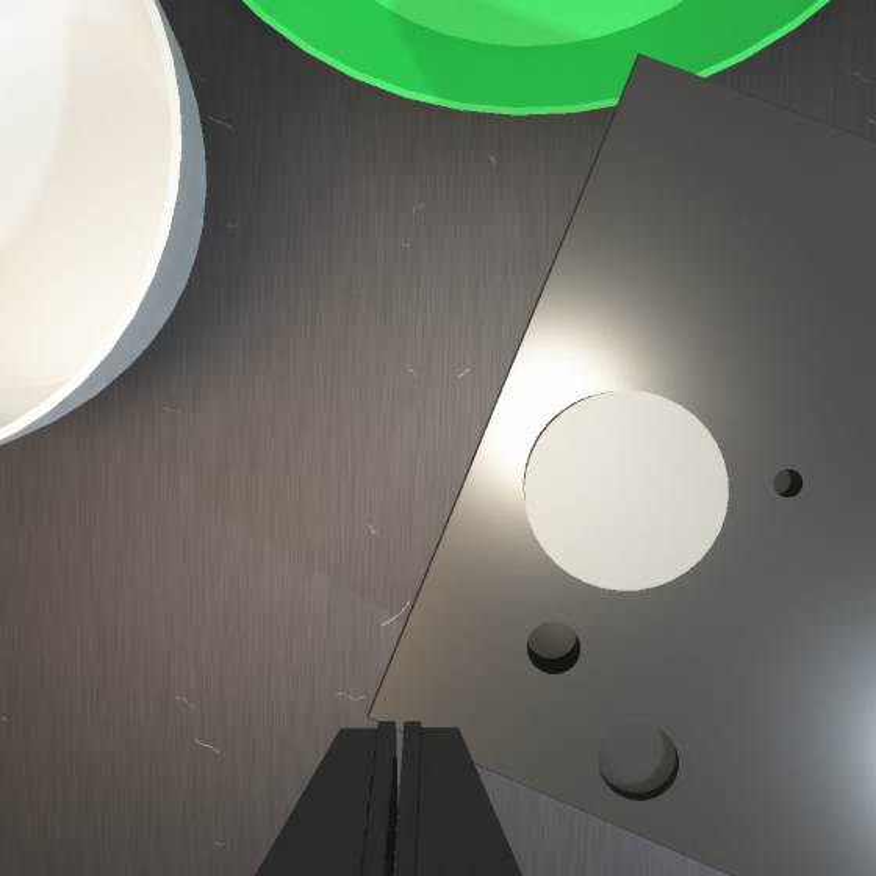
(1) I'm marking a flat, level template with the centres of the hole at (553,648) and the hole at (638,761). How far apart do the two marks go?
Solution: 2.9 cm.
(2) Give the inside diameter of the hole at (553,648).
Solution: 1.1 cm.
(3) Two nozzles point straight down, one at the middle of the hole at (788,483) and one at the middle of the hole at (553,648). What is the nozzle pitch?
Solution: 5.7 cm.
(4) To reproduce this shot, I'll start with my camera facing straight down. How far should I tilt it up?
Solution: 6 degrees.
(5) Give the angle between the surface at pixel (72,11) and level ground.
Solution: 63 degrees.
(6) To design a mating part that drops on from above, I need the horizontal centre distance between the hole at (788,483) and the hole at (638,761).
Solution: 6.4 cm.
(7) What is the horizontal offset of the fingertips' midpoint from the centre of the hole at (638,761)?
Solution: 5.1 cm.
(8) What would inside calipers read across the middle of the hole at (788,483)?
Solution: 0.6 cm.
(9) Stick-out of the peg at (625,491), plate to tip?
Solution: 1.0 cm.
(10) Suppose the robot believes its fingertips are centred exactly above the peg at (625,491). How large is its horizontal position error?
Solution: 4.1 cm.
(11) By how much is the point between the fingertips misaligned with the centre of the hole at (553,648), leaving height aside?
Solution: 2.4 cm.
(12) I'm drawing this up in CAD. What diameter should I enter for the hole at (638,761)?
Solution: 1.6 cm.
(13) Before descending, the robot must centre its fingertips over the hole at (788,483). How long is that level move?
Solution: 7.1 cm.
